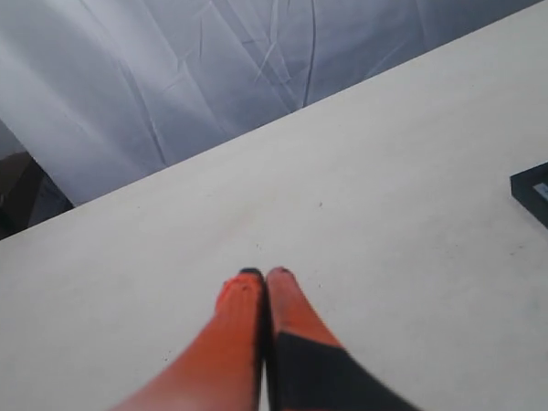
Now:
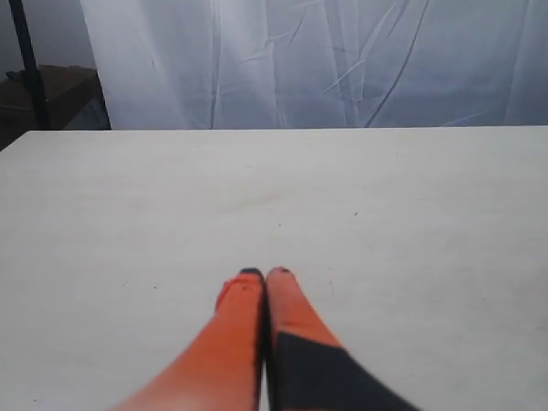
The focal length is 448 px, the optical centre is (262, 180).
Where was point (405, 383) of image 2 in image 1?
[412, 358]
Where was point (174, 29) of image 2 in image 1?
[87, 88]
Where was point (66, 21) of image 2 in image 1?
out of view
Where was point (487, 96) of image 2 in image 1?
[401, 26]
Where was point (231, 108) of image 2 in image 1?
[174, 136]
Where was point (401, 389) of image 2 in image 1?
[410, 366]
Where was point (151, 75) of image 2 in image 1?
[85, 139]
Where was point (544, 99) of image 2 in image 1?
[453, 7]
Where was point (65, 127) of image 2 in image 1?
[28, 217]
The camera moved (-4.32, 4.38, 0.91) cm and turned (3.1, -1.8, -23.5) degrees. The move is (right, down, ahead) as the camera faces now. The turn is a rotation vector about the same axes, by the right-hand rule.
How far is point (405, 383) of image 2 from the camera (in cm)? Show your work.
Same point in image 1: (412, 358)
Lens distortion: small
With the camera's turn undone = (412, 358) rotated by (-3.1, 1.8, 23.5) degrees = (340, 438)
Parallax in x = 340 - 405 = -65 px
Pixels from centre = 340 - 262 = 78 px
Depth = (focal length · move right - pixels from centre · move ahead) / parallax = (448 · (-4.32) - 78 · 0.91) / (-65) = (-1935.36 - 70.98) / (-65) = -2006.34 / (-65) = 30.9 cm
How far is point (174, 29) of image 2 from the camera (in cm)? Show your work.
Same point in image 1: (87, 88)
Lens distortion: small
With the camera's turn undone = (87, 88) rotated by (-3.1, 1.8, 23.5) degrees = (150, 56)
Parallax in y = 56 - 29 = 27 px
Pixels from centre = 56 - 180 = -124 px
Depth = (focal length · move down - pixels from centre · move ahead) / parallax = (448 · 4.38 - (-124) · 0.91) / 27 = (1962.24 - (-112.84)) / 27 = 2075.08 / 27 = 76.9 cm
